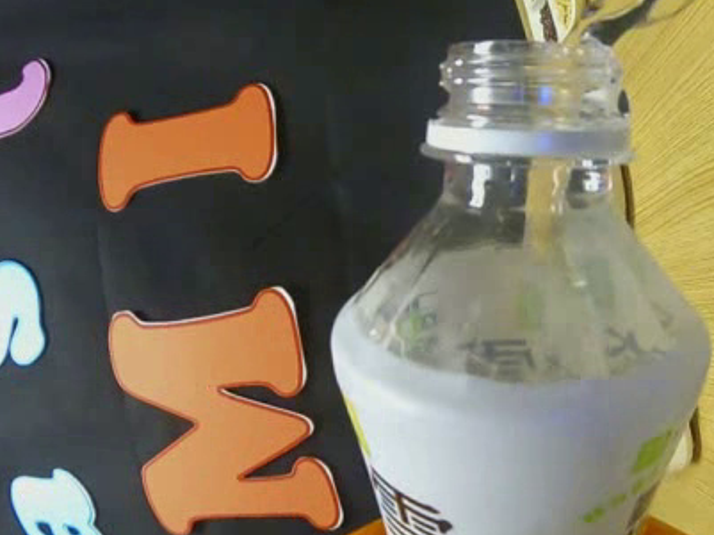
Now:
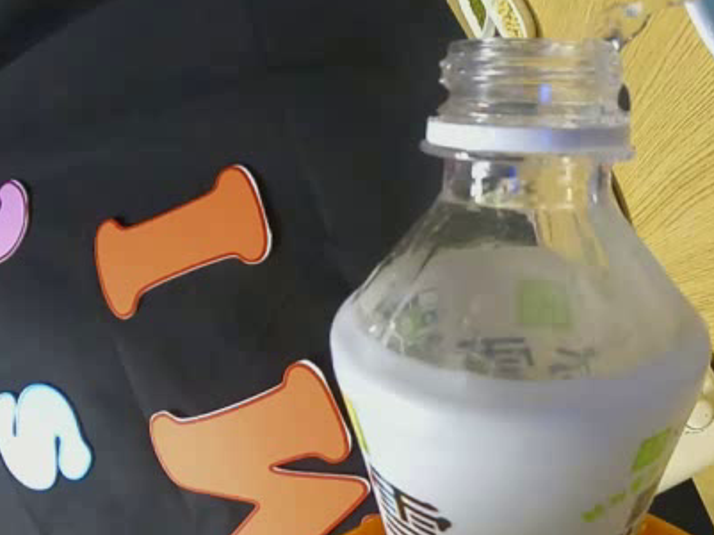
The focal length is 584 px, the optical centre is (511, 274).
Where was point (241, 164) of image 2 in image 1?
[264, 84]
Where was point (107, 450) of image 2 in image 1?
[62, 340]
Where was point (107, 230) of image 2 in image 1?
[118, 123]
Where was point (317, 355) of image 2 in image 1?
[294, 288]
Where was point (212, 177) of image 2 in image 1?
[234, 91]
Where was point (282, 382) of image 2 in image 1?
[251, 304]
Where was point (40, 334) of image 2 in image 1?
[26, 212]
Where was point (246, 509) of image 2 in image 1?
[184, 426]
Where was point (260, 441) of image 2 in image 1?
[215, 360]
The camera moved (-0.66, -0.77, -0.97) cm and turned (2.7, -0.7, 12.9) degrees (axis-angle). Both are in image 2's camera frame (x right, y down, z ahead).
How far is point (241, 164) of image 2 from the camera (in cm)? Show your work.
Same point in image 1: (264, 84)
Lens distortion: too large to triangulate
Depth by eye ≈ 79.3 cm
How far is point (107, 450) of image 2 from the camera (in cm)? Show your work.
Same point in image 1: (62, 340)
Lens distortion: too large to triangulate
Depth by eye ≈ 70.3 cm
